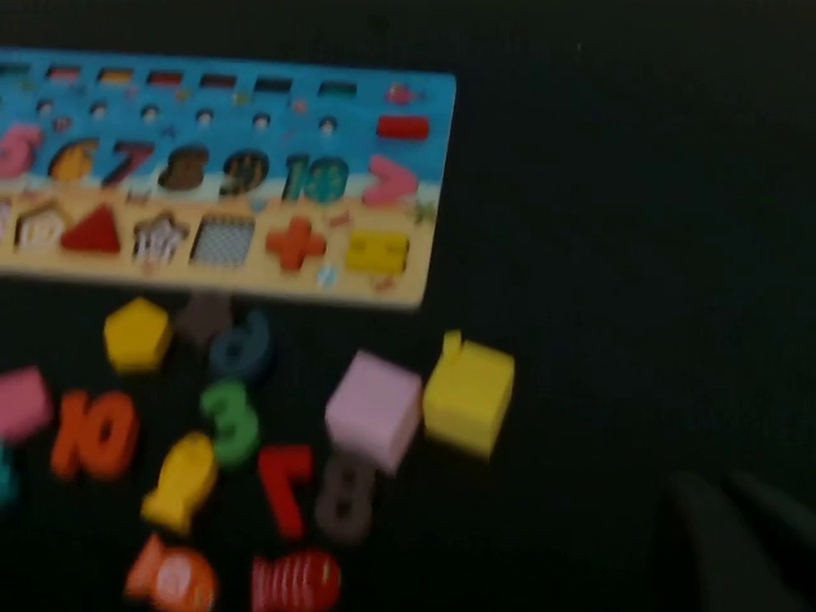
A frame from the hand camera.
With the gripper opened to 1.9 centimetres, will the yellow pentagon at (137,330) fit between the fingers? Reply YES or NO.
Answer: NO
